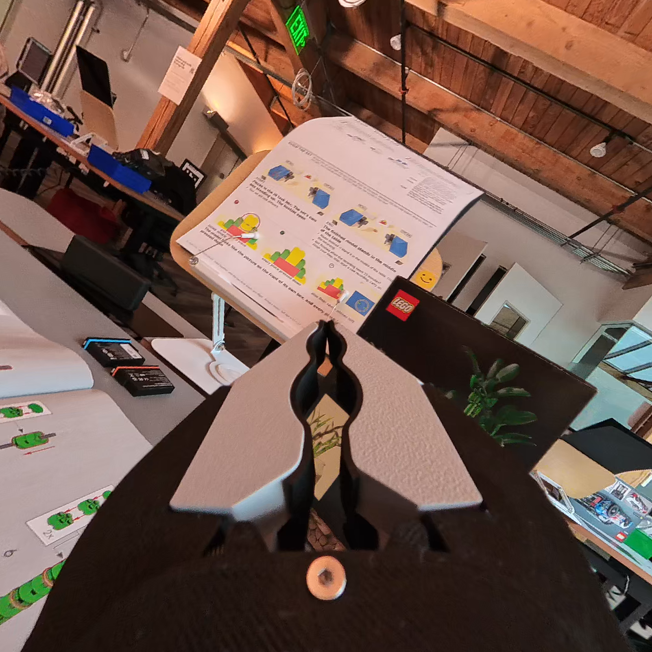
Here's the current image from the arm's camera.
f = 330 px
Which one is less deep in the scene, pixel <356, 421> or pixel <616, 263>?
pixel <356, 421>
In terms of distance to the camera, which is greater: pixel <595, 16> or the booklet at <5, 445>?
pixel <595, 16>
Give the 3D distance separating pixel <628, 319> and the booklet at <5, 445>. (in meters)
4.76 meters
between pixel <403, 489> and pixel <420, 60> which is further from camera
pixel <420, 60>
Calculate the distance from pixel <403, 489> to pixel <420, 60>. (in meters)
4.83 meters
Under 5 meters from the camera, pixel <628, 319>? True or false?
true
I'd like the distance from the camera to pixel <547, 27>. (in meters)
2.51 meters
